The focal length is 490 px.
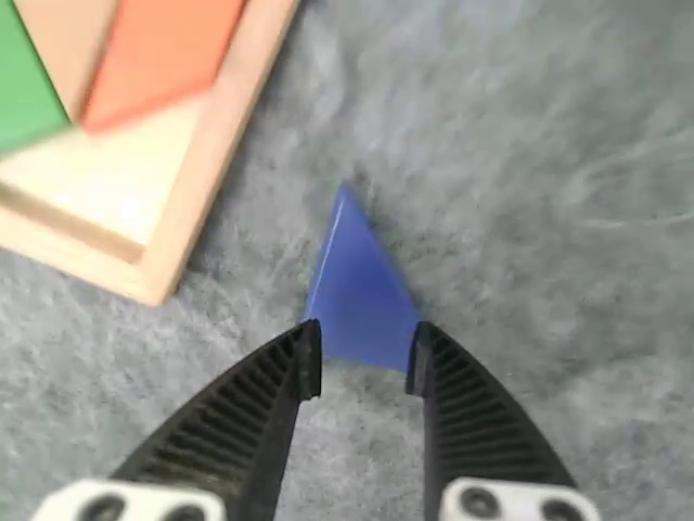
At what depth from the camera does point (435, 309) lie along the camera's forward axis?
0.146 metres

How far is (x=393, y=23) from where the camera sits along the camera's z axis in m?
0.128

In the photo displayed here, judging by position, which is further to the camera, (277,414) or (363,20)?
(363,20)

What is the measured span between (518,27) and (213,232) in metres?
0.099

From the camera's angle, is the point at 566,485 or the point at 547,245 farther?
the point at 547,245

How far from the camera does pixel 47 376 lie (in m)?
0.146

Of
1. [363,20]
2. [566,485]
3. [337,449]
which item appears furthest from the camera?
[337,449]

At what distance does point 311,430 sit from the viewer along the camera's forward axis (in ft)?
0.502

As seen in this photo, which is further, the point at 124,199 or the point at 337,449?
the point at 337,449

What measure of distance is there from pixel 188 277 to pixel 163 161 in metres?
0.033

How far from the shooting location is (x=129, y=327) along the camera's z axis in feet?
0.472

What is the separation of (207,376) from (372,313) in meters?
0.054

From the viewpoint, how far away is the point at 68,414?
0.488ft

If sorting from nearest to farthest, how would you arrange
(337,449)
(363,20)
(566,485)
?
(566,485) → (363,20) → (337,449)

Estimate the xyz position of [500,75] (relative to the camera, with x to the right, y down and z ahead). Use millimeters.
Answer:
(43, -48, 133)

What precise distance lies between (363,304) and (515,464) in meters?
0.060

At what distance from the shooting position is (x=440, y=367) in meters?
0.108

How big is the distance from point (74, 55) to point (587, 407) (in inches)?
6.85

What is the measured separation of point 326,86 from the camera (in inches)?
5.15

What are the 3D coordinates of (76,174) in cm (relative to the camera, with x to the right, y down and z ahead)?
(-7.0, -2.1, 13.1)

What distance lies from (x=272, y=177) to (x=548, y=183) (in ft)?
0.254

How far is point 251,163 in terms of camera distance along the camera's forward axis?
0.135m

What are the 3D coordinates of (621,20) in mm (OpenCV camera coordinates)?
(75, -63, 131)
